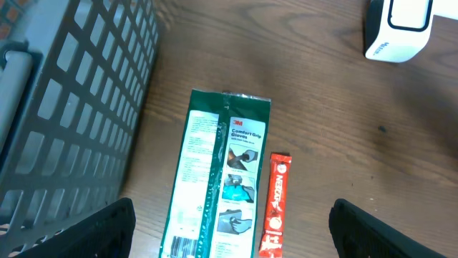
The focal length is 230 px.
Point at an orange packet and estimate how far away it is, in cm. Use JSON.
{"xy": [266, 248], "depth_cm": 34.4}
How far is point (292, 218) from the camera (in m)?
0.365
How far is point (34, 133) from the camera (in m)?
0.142
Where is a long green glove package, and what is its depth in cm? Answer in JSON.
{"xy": [210, 222], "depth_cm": 34.3}
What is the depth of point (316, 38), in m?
0.450
